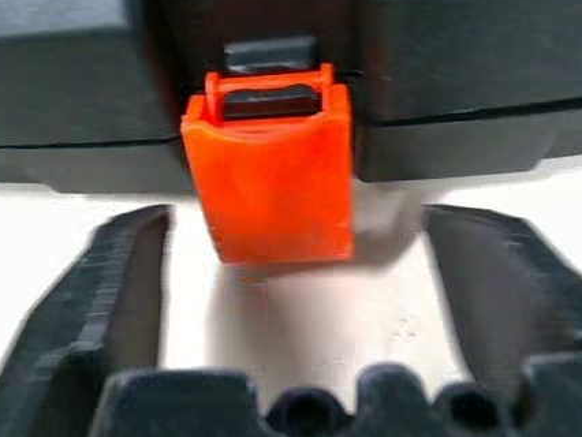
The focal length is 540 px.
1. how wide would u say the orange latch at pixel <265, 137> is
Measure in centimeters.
2.7
